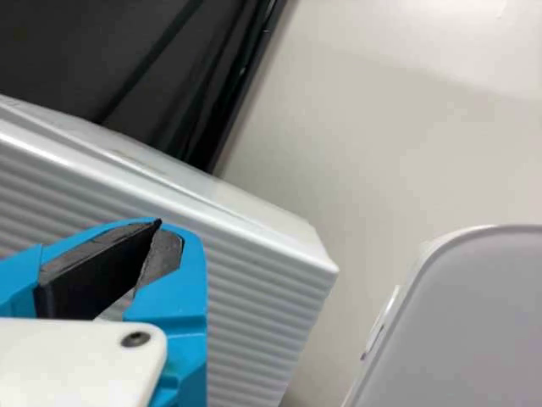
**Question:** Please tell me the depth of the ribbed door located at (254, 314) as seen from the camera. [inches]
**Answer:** 10.9

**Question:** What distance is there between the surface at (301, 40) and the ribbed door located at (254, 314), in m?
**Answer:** 0.781

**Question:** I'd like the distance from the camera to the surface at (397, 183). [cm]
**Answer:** 76.0

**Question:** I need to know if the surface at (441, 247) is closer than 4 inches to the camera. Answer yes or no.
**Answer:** no

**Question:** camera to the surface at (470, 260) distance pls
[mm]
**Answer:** 159

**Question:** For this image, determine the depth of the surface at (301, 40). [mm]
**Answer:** 900

